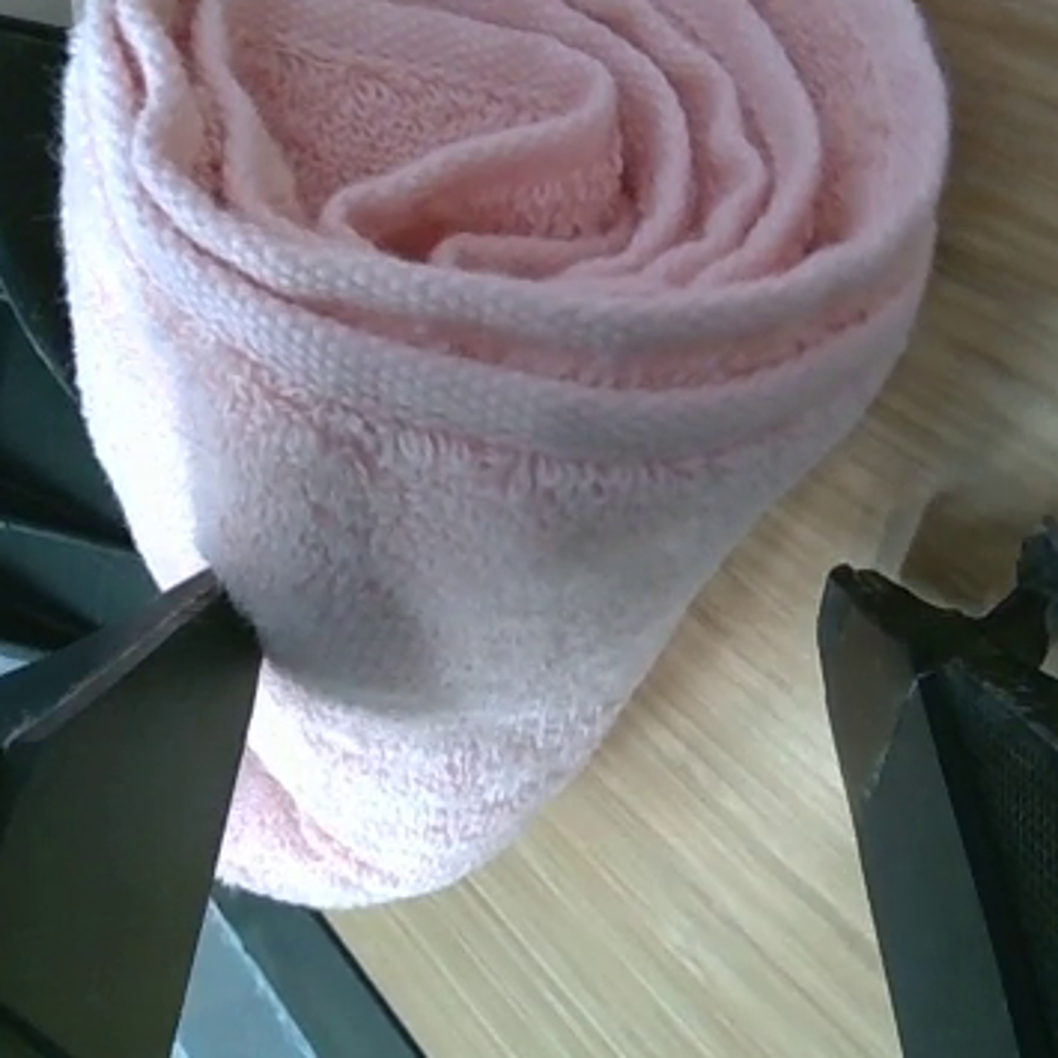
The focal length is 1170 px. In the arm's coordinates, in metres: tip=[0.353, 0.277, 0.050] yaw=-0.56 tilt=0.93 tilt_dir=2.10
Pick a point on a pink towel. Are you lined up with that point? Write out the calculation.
Pink towel: at (505, 126)
Spot straight below the gripper: (743, 498)
Gap right in the image ≈ -0.001 m
Gap up in the image ≈ 0.060 m
Image right, in the arm's axes = (cos(yaw), sin(yaw)) = (cos(-0.56), sin(-0.56)) = (0.847, -0.531)
Image up, in the arm's axes = (-sin(yaw), cos(yaw)) = (0.531, 0.847)
Move = gap right × image right + gap up × image up = -0.001 × (0.847, -0.531) + 0.060 × (0.531, 0.847) = (0.031, 0.051) m
New position = tip + move = (0.353, 0.277) + (0.031, 0.051) = (0.384, 0.328) m
Distance to move = √(0.031² + 0.051²) = 0.060 m
Lined up (within 0.02 m)? 0.060 ≥ 0.02, so no
